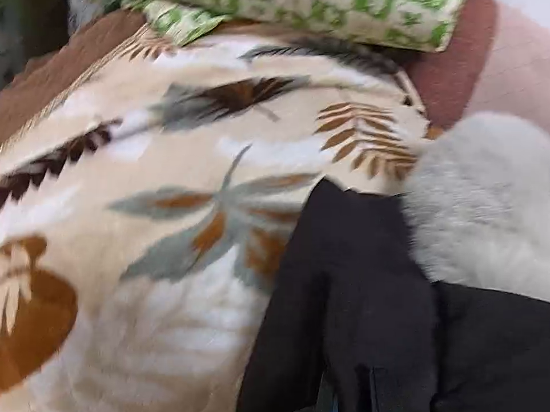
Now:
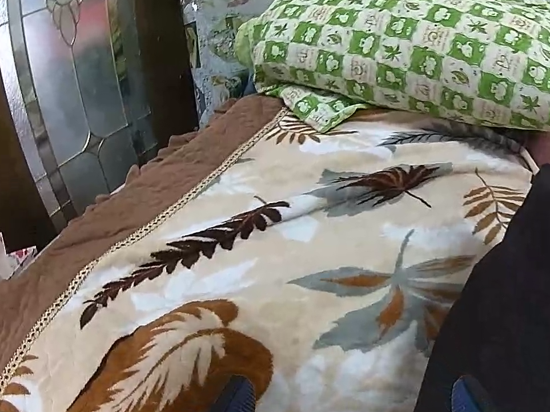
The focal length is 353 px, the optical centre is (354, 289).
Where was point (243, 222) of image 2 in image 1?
[72, 145]
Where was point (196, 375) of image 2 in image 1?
[5, 324]
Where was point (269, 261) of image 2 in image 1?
[92, 187]
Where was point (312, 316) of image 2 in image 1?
[122, 244]
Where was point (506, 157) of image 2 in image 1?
[378, 76]
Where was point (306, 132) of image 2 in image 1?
[163, 46]
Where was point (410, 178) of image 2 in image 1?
[259, 91]
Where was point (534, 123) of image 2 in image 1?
[412, 41]
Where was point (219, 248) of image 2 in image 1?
[47, 176]
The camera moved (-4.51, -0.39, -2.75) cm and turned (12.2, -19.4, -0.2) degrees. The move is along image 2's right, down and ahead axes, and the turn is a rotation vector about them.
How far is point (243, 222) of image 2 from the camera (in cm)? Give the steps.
In image 1: (72, 145)
Lens distortion: too large to triangulate
Depth: about 32.1 cm
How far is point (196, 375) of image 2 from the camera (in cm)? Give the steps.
In image 1: (5, 324)
Lens distortion: too large to triangulate
Depth: about 19.7 cm
